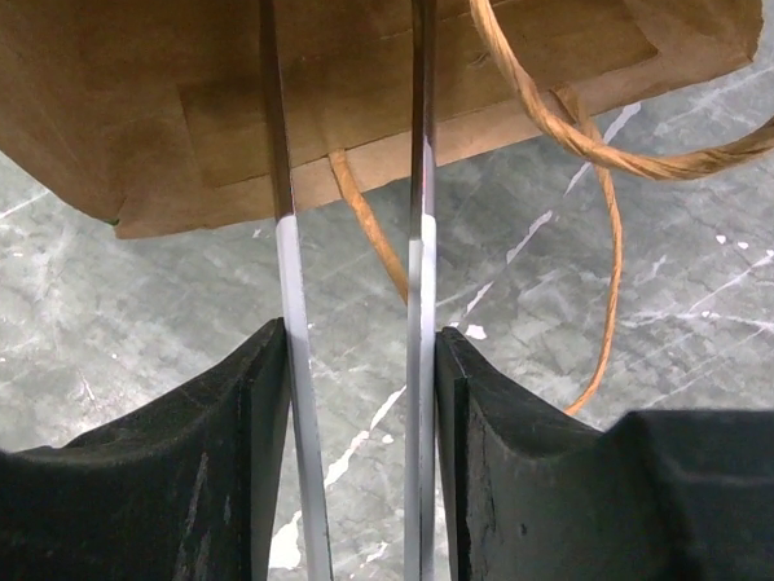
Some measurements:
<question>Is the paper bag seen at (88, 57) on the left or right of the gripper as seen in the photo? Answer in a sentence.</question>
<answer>Horizontally, the paper bag is offset from the gripper to the left.</answer>
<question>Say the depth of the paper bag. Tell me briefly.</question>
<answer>From the lens, the paper bag is about 175mm away.</answer>
